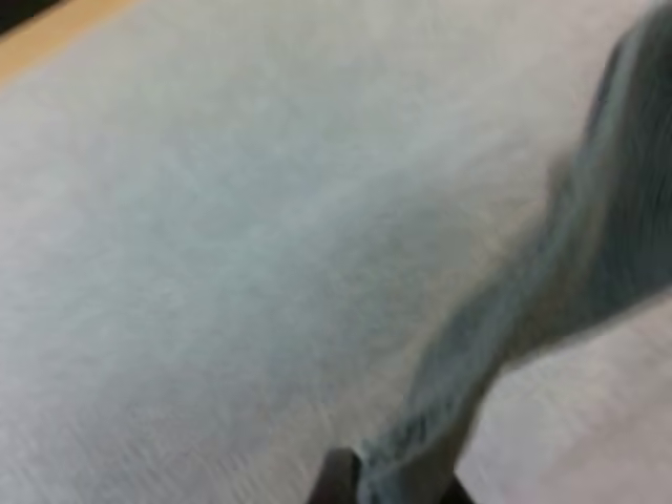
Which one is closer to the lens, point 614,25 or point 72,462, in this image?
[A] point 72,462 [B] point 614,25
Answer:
[A] point 72,462
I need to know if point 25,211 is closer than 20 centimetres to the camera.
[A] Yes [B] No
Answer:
[B] No
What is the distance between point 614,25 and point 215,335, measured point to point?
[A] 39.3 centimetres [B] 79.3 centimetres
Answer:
[A] 39.3 centimetres
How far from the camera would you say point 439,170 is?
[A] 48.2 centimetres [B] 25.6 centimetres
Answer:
[A] 48.2 centimetres
